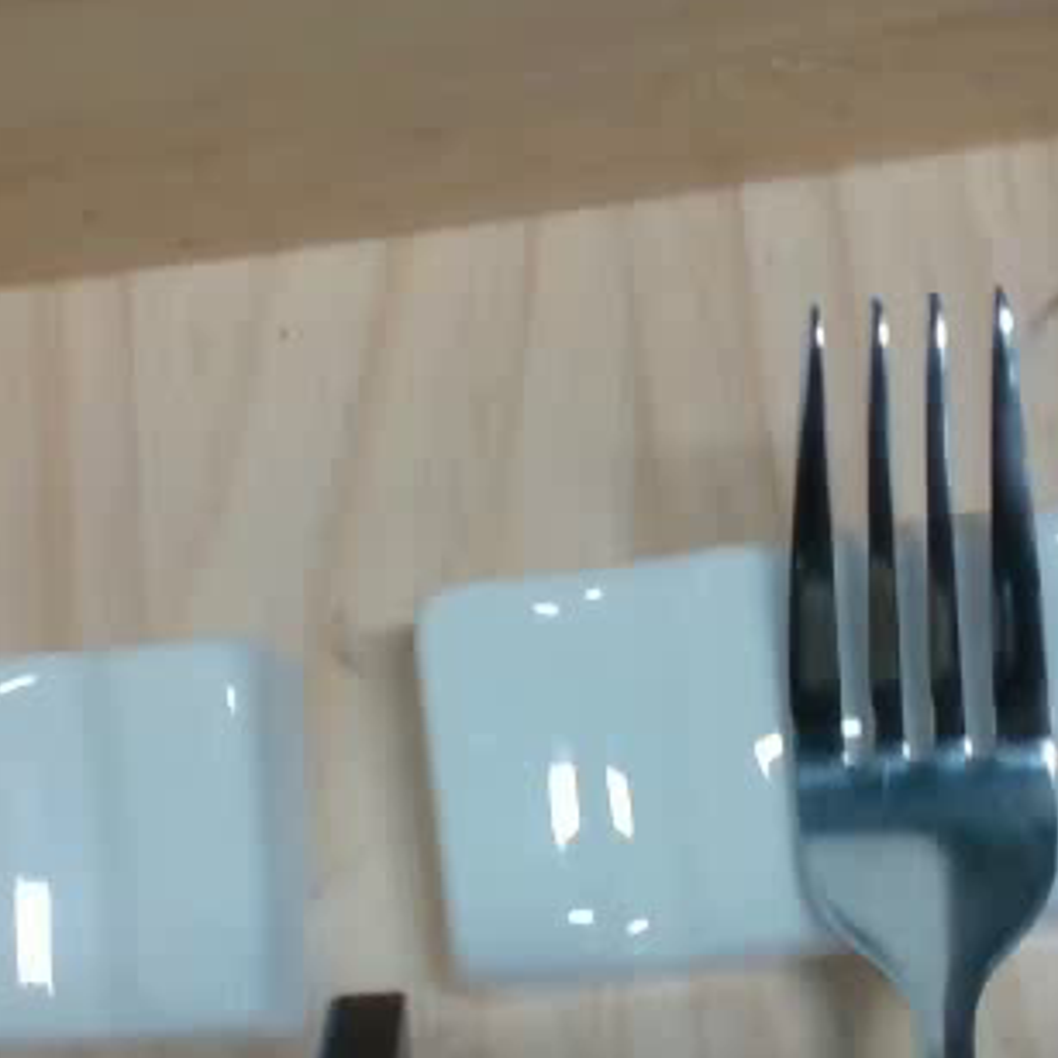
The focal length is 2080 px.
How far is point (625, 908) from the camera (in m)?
0.217
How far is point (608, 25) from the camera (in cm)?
21.4
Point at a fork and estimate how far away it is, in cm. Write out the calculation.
Location: (925, 839)
Opposite edges: (796, 837), (1054, 821)
Span in pixels = sqrt((1054 - 796)**2 + (837 - 821)**2) = 258 px
Real span ~ 2.5 cm
Distance from the camera = focal length * real span / span in pixels = 2080 * 2.5 / 258 = 20.2 cm
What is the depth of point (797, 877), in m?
0.214
